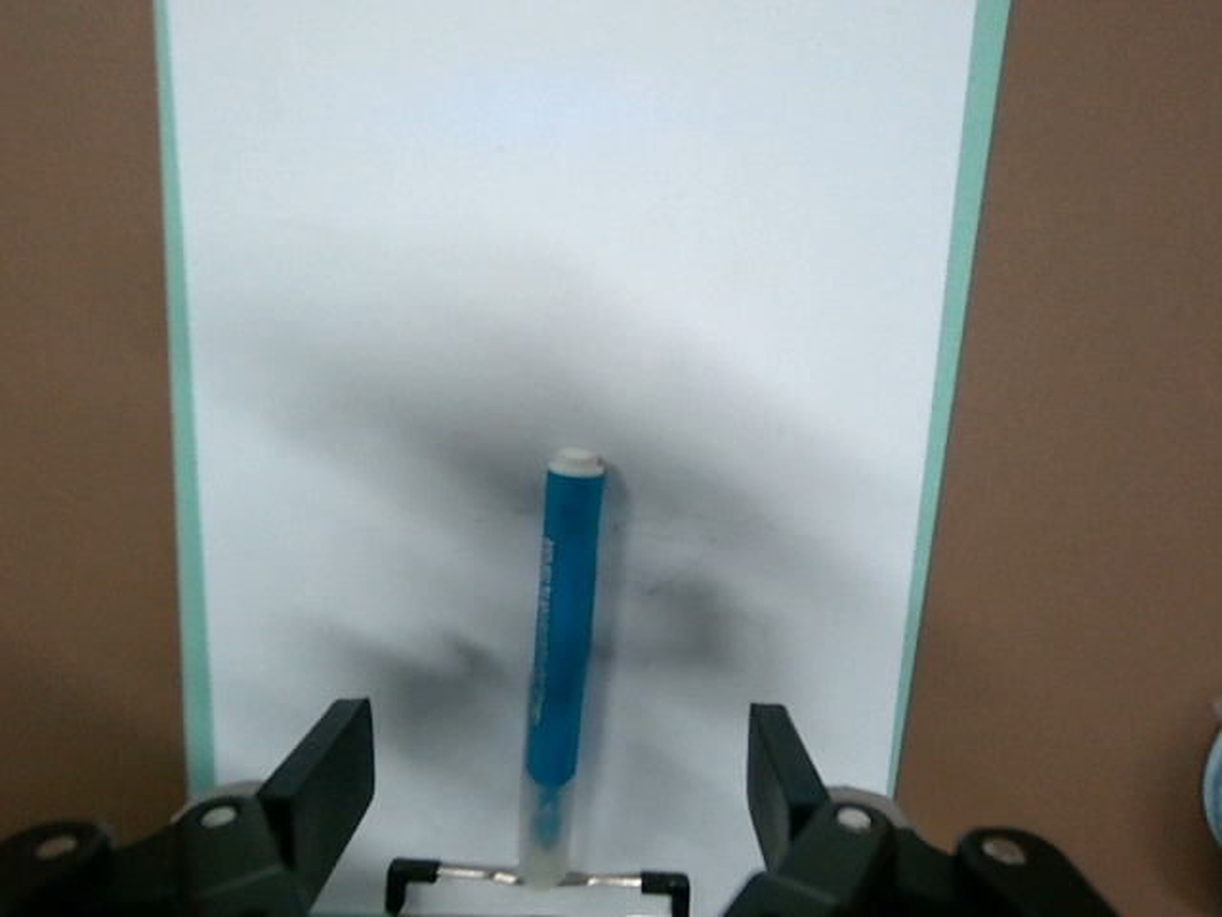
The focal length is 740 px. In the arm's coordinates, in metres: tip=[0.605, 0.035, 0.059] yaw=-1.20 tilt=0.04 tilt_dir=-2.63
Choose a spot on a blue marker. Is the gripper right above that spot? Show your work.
Blue marker: pixel (568, 629)
Going straight down, the gripper lands at: (574, 646)
Offset right in the image ≈ -0.001 m
Offset up in the image ≈ 0.005 m
Image right, in the arm's axes = (cos(yaw), sin(yaw)) = (cos(-1.20), sin(-1.20)) = (0.362, -0.932)
Image up, in the arm's axes = (-sin(yaw), cos(yaw)) = (0.932, 0.362)
Move = offset right × image right + offset up × image up = -0.001 × (0.362, -0.932) + 0.005 × (0.932, 0.362) = (0.004, 0.003) m
Target = tip + move = (0.605, 0.035) + (0.004, 0.003) = (0.609, 0.038) m
Distance to move = √(0.004² + 0.003²) = 0.005 m
Lined up (within 0.02 m)? 0.005 < 0.02, so yes
